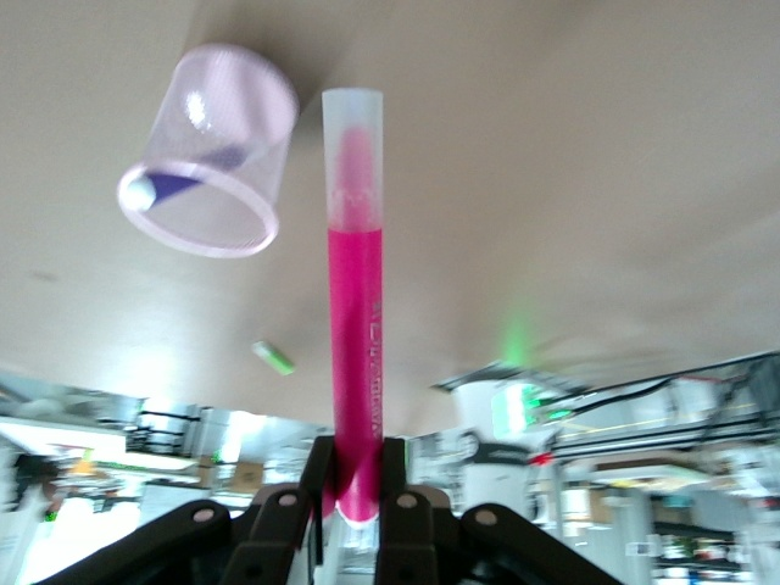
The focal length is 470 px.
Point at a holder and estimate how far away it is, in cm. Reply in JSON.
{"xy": [241, 109], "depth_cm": 27.3}
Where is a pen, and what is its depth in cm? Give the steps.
Pixel: (354, 293)
Endpoints: (352, 89), (352, 525)
Size in pixels = 525 - 89 = 436 px
Real size ~ 12.6 cm
Depth = focal length * real size / size in pixels = 470 * 12.6 / 436 = 13.6 cm
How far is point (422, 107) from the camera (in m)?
0.319
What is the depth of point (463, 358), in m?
0.776
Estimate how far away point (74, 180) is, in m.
0.418
